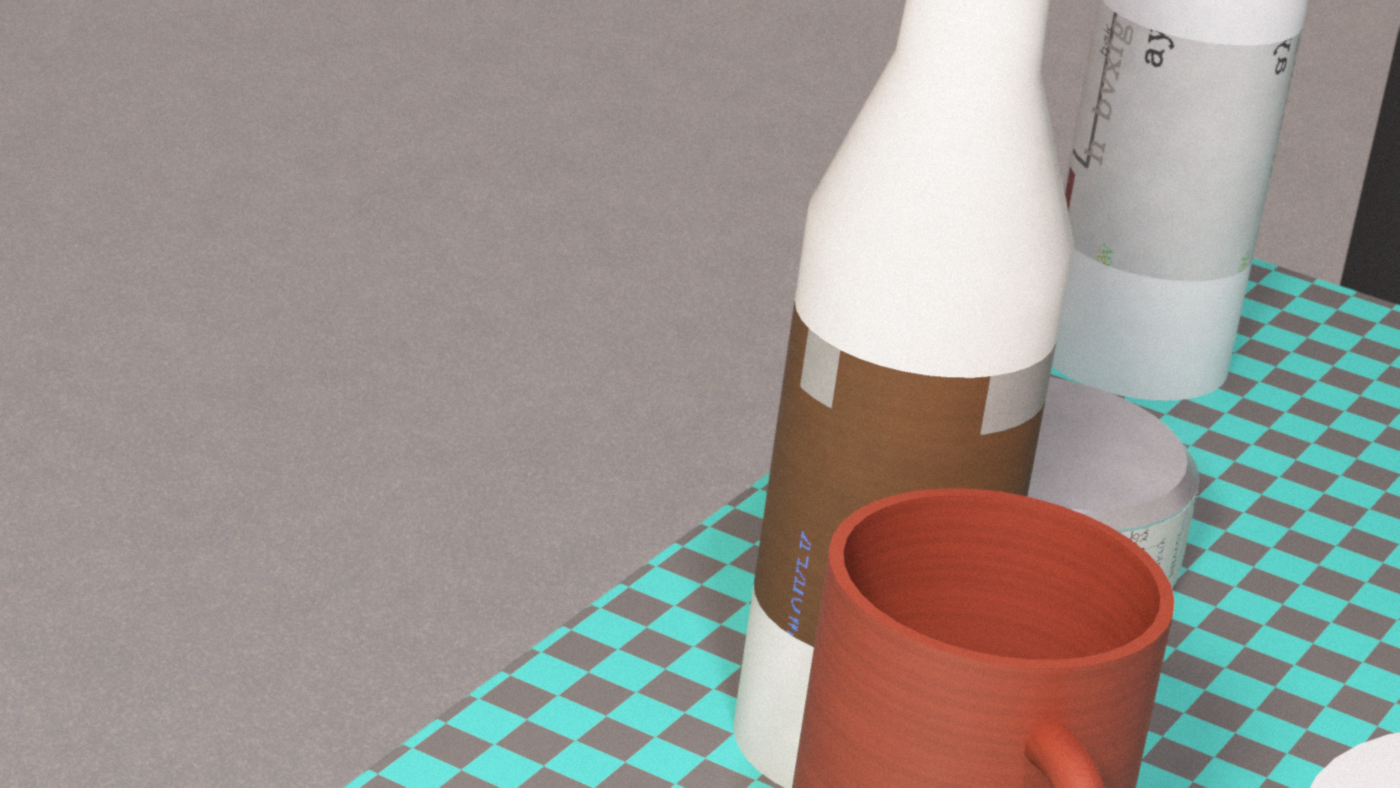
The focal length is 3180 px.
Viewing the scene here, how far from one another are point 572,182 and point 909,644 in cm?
275.4

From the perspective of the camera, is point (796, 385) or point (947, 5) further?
point (796, 385)

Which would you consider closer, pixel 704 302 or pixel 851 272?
pixel 851 272

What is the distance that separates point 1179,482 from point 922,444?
6.15 inches

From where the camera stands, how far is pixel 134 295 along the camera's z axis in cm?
300.9

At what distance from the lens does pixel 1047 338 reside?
2.321ft

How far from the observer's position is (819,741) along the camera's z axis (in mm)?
664

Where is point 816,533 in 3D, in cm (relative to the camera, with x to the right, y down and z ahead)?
(2.6, 3.2, 72.2)

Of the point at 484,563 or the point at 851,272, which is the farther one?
the point at 484,563

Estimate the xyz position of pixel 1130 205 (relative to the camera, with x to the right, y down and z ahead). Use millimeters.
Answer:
(127, -55, 936)

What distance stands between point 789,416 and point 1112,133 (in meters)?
0.246

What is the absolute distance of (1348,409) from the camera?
3.185 ft

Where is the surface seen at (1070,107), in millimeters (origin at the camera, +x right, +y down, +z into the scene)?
(436, -337, 3737)

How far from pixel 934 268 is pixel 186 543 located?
6.539 ft

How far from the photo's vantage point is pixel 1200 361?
3.149 feet

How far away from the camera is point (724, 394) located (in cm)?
297.0

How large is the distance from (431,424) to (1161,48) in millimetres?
1976

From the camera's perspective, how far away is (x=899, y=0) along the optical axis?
3999 mm

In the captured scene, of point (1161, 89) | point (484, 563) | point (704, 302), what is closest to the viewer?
point (1161, 89)

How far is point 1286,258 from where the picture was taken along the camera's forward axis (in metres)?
3.412

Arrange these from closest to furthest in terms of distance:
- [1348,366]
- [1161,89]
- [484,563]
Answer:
[1161,89], [1348,366], [484,563]

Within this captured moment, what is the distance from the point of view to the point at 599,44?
3740 mm
